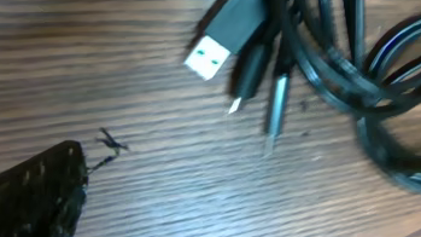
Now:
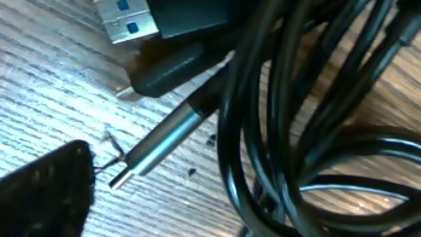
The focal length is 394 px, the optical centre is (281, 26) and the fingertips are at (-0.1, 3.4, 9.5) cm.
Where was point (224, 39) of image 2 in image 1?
[269, 30]
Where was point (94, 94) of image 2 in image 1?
[216, 124]
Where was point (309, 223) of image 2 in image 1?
[393, 94]
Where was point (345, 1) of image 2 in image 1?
out of view
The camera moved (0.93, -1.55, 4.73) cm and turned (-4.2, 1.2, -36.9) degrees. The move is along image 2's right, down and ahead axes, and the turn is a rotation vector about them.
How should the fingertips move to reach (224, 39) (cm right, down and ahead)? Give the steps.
Same point in image 1: (269, 30)
Lens distortion: small
With the camera's turn undone = (269, 30) rotated by (4.2, -1.2, 36.9) degrees = (270, -8)
Parallax in y = -8 - 39 = -47 px
Pixels from centre = -8 - 26 = -34 px
Depth = (focal length * move down - pixels from centre * move ahead) / parallax = (394 * (-1.55) - (-34) * 4.73) / (-47) = (-610.7 - (-160.82)) / (-47) = -449.88 / (-47) = 9.6 cm
Right of the camera = (x - centre x) * depth / focal length = (224 - 281) * 9.6 / 394 = -1.4 cm
Down from the camera = (y - centre y) * depth / focal length = (39 - 26) * 9.6 / 394 = 0.3 cm
Offset = (right, down, depth) - fingertips = (-1.4, 0.3, 9.6) - (-0.1, 3.4, 9.5) = (-1.3, -3.1, 0.1) cm
If I closed now, would that point be between the fingertips? no
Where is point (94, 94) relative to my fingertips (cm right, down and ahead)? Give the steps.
Same point in image 1: (216, 124)
Lens distortion: small
With the camera's turn undone = (216, 124) rotated by (4.2, -1.2, 36.9) degrees = (172, 36)
Parallax in x = 172 - 94 = 78 px
Pixels from centre = 172 - 281 = -109 px
Depth = (focal length * move right - pixels from centre * move ahead) / parallax = (394 * 0.93 - (-109) * 4.73) / 78 = (366.42 - (-515.57)) / 78 = 881.99 / 78 = 11.3 cm
Right of the camera = (x - centre x) * depth / focal length = (94 - 281) * 11.3 / 394 = -5.4 cm
Down from the camera = (y - centre y) * depth / focal length = (94 - 26) * 11.3 / 394 = 2.0 cm
Offset = (right, down, depth) - fingertips = (-5.4, 2.0, 11.3) - (-0.1, 3.4, 9.5) = (-5.3, -1.4, 1.8) cm
If I closed now, would that point be between the fingertips? no
